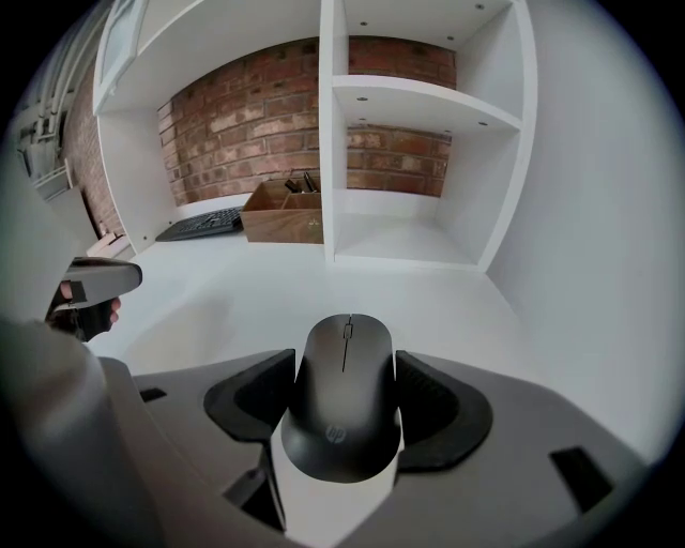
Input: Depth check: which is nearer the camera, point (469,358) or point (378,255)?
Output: point (469,358)
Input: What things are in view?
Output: In view are a computer mouse, a keyboard, a wooden organizer box holding some dark items, a white desk with shelves, a brick wall, and a hand holding a grey device.
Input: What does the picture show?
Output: A gripper holds a black HP mouse over a white desk with shelves against a brick wall, while a hand holds another grey device at the left.
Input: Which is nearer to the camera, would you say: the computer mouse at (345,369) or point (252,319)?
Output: computer mouse at (345,369)
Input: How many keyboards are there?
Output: There is one keyboard.
